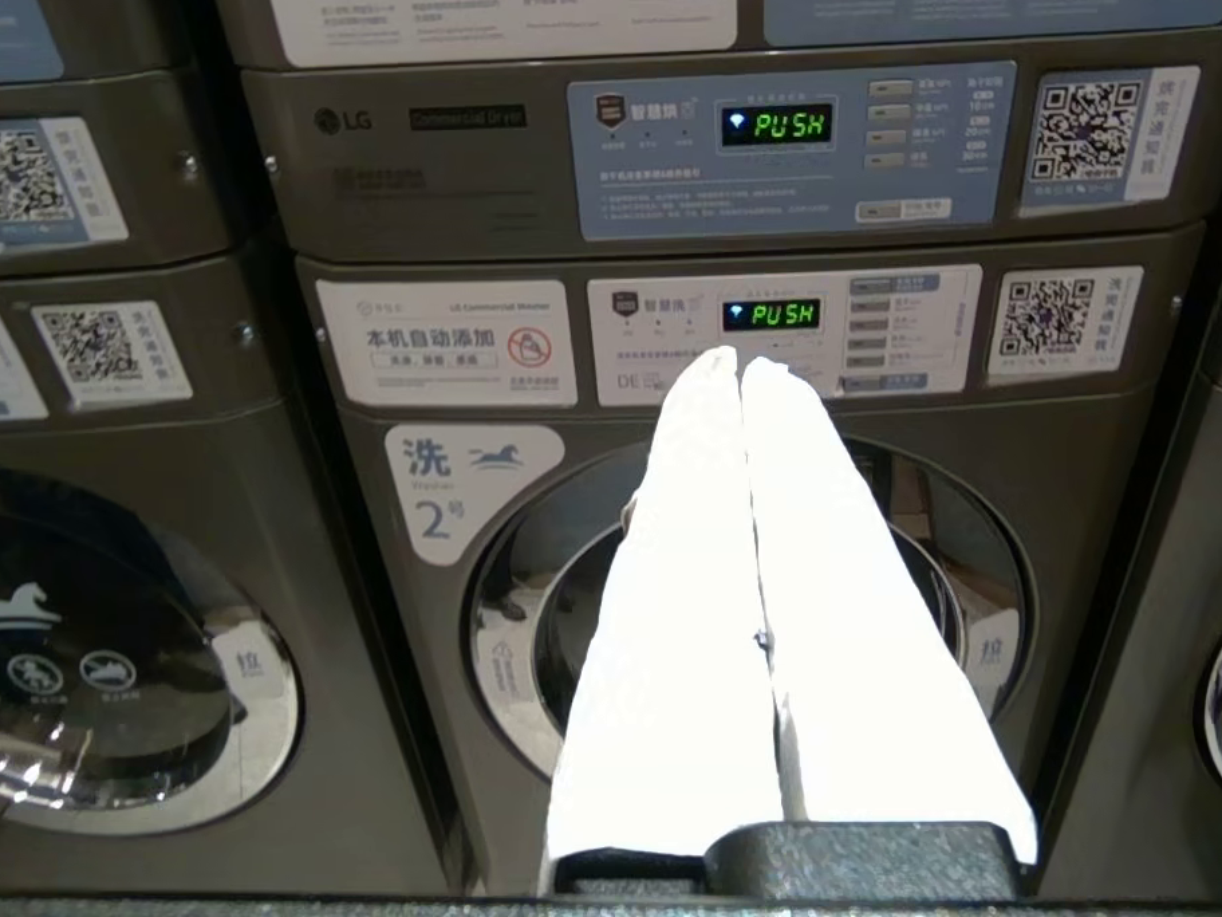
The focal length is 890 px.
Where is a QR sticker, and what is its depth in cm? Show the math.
Position in the image: (106, 338)
Opposite edges: (52, 357), (174, 350)
Size in pixels = sqrt((174 - 52)**2 + (357 - 350)**2) = 122 px
Actual size ~ 9.6 cm
Distance = focal length * actual size / size in pixels = 890 * 9.6 / 122 = 70.0 cm
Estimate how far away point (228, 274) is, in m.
0.68
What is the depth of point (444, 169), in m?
0.59
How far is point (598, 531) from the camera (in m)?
0.78
